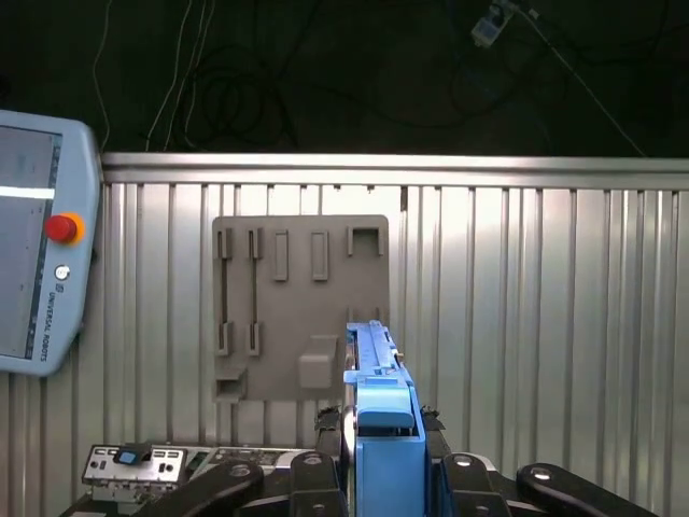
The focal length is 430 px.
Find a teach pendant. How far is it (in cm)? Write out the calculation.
Position in the image: (32, 248)
Edge pixels: (50, 116), (50, 373)
Size in the image = 373 - 116 = 257 px
Physical size ≈ 29.1 cm
Distance = focal length · physical size / size in the image = 430 · 29.1 / 257 = 48.7 cm
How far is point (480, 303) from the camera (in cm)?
50.3
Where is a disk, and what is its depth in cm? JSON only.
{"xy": [377, 372], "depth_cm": 15.9}
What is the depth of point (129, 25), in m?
1.36
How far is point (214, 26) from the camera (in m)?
1.34
